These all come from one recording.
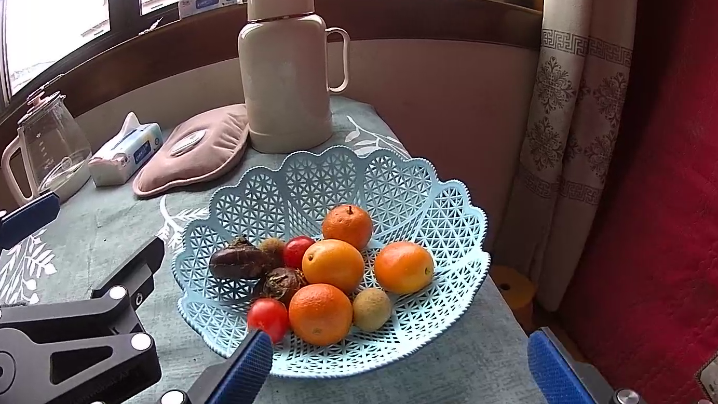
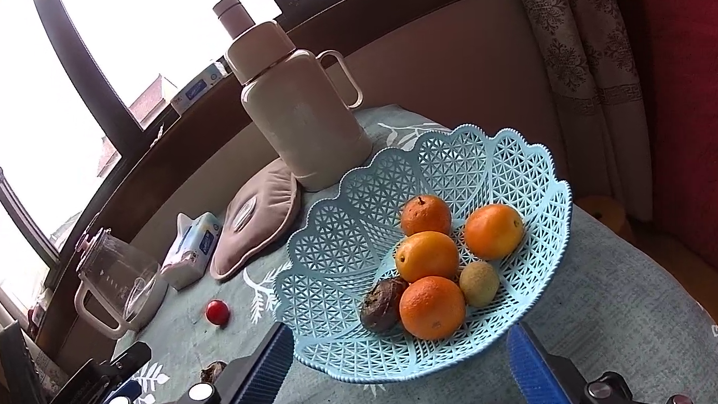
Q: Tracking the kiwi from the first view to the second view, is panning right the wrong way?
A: no
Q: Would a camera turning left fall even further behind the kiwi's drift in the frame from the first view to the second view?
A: yes
